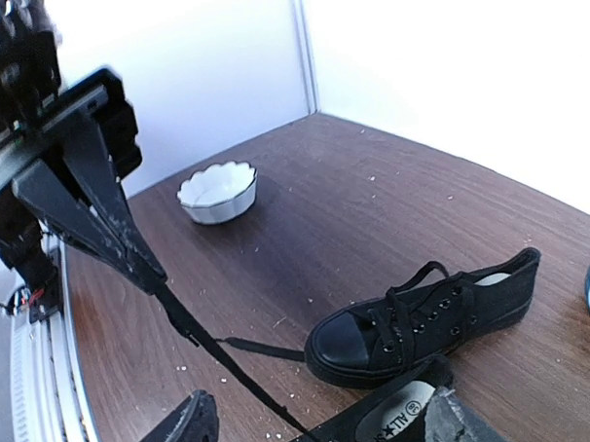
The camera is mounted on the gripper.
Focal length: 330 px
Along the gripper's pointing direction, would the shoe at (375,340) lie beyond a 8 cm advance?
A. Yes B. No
A
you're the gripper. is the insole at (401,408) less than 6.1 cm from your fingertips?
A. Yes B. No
B
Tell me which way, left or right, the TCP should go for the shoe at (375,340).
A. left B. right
B
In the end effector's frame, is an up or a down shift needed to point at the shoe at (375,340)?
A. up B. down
B
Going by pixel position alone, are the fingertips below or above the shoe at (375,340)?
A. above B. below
B
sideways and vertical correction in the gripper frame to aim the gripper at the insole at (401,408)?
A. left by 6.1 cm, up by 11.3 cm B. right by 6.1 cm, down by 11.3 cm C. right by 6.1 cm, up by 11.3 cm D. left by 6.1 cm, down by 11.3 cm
B
